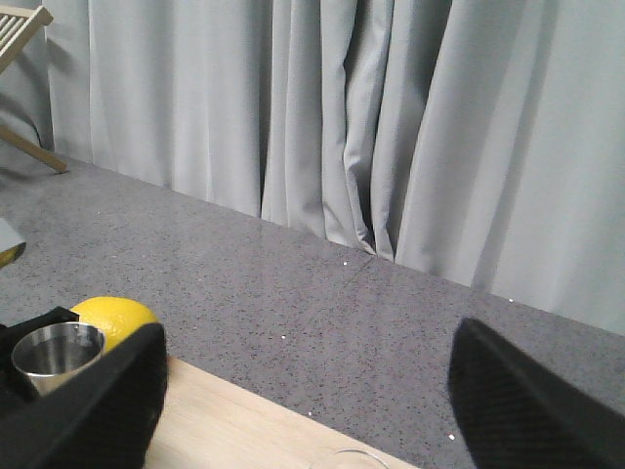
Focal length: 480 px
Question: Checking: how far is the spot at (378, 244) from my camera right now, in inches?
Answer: 26.6

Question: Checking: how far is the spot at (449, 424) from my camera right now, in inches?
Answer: 16.4

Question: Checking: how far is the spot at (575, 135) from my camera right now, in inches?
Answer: 21.3

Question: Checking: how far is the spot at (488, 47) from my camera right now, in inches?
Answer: 21.4

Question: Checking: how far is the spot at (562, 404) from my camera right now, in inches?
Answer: 3.0

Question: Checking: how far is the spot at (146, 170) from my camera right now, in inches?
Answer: 33.8

